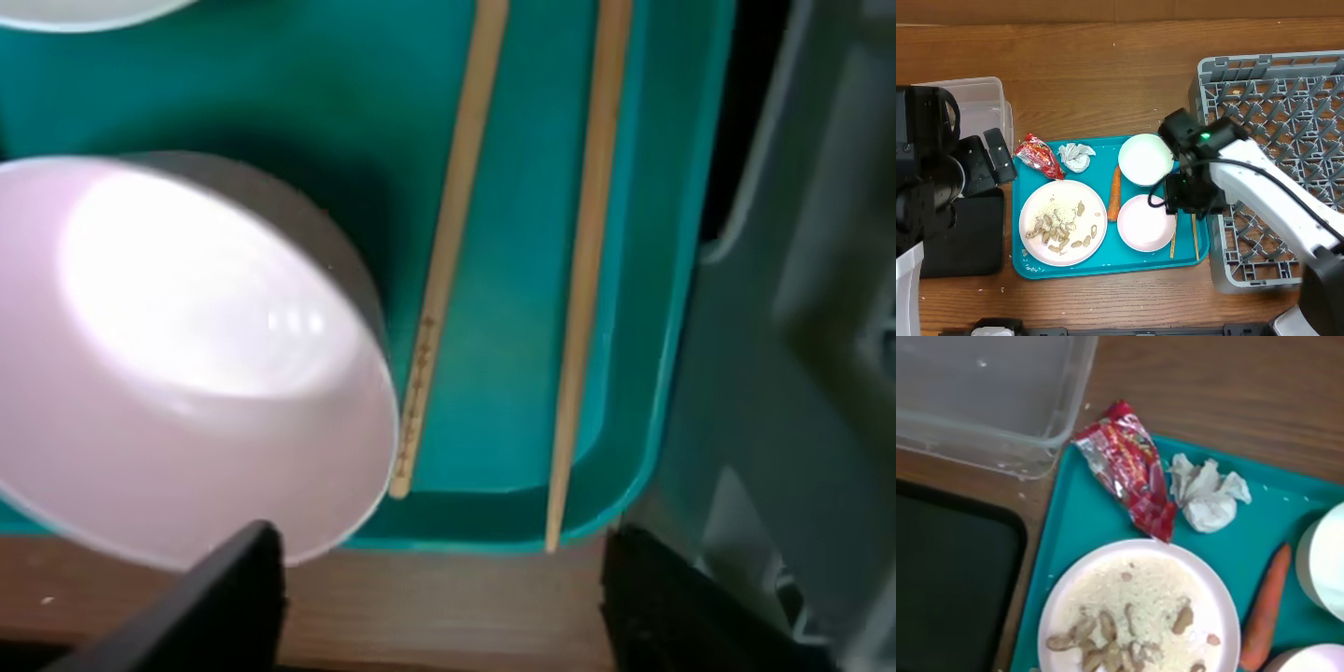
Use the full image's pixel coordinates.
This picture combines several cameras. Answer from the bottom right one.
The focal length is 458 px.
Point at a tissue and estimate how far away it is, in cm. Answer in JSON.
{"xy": [1208, 493], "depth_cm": 42.3}
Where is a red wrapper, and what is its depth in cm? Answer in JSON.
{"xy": [1127, 470], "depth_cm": 41.8}
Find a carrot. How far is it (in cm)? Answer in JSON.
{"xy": [1266, 609], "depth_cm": 42.9}
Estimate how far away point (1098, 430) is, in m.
0.414
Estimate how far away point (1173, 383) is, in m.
0.457
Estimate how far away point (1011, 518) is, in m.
0.420
